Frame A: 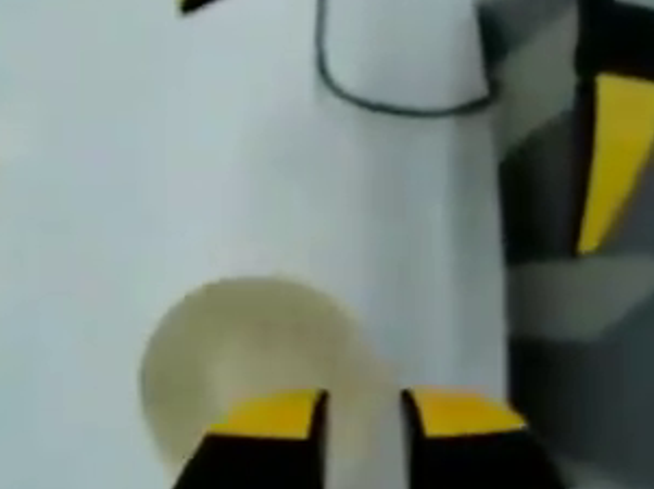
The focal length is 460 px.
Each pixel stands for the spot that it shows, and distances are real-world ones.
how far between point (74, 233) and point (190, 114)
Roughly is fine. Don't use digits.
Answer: Nine centimetres
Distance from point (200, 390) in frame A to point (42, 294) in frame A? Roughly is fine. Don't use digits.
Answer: Fourteen centimetres
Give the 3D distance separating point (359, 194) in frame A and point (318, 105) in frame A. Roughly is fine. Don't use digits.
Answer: Six centimetres
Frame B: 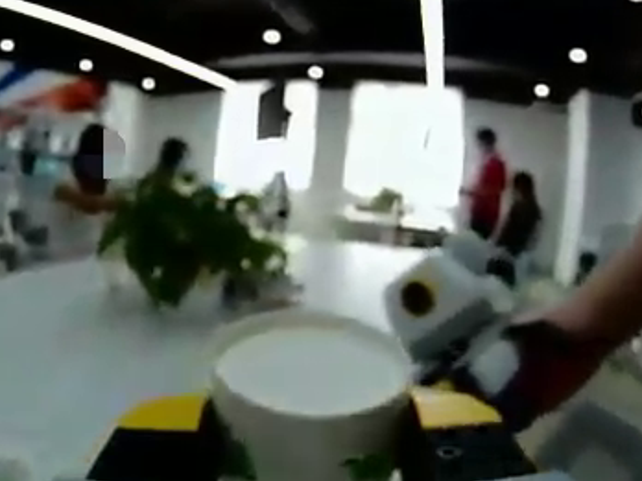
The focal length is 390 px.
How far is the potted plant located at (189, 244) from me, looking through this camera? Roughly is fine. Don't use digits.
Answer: Seventy-two centimetres
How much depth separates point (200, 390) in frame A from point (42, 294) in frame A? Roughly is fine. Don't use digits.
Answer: Eight centimetres
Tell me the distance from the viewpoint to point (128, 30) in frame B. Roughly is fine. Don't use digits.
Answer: Three hundred sixty-one centimetres
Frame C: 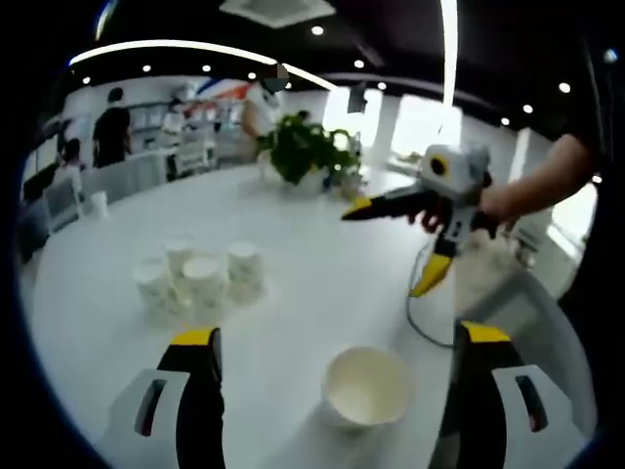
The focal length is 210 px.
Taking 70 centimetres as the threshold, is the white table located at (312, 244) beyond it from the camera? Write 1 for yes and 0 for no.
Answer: 0
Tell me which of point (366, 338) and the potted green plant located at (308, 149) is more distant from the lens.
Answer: The potted green plant located at (308, 149)
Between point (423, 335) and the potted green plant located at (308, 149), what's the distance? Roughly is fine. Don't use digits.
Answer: Sixty-three centimetres
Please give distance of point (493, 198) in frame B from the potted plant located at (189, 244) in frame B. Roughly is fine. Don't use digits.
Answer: Three hundred twenty-three centimetres
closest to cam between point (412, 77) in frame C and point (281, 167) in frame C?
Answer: Point (281, 167) in frame C
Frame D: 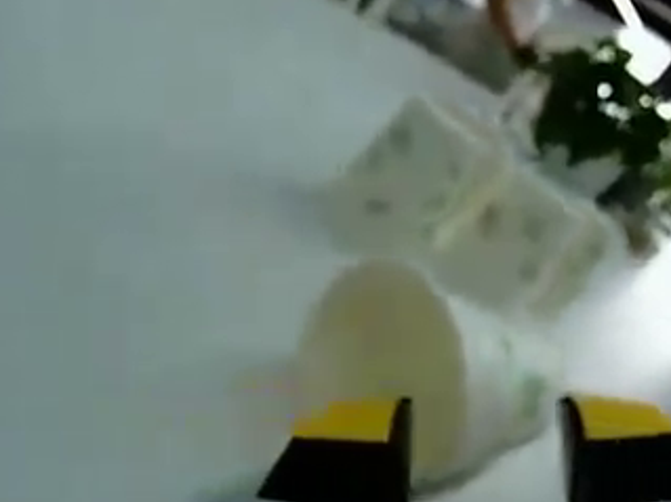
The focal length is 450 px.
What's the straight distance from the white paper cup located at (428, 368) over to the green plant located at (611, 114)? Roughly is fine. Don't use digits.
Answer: Seventy-three centimetres
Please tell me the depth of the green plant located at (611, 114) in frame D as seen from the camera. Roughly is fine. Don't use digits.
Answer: Sixty-three centimetres
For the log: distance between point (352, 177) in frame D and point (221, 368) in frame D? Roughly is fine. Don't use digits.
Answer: Thirteen centimetres
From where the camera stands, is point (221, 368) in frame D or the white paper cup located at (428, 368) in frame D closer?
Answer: The white paper cup located at (428, 368) in frame D
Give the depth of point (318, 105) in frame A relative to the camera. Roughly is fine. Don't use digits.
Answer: Twenty-five centimetres
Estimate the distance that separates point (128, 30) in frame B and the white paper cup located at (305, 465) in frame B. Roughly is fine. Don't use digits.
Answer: Four hundred eighty-one centimetres
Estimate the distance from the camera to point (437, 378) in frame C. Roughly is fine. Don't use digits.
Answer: Twenty-two centimetres
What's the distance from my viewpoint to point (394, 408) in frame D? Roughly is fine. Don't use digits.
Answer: Ten centimetres
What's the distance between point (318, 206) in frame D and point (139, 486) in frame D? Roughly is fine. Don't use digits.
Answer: Nineteen centimetres
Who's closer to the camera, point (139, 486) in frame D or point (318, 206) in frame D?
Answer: Point (139, 486) in frame D
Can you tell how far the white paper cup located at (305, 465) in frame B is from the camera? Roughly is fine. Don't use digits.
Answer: Eight centimetres
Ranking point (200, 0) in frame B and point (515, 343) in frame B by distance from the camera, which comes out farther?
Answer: Point (200, 0) in frame B
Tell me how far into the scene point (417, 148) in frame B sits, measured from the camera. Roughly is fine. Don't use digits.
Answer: Five hundred centimetres
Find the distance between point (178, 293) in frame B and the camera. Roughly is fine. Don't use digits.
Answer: Seventy-four centimetres
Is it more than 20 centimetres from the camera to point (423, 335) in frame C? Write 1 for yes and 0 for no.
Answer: 1
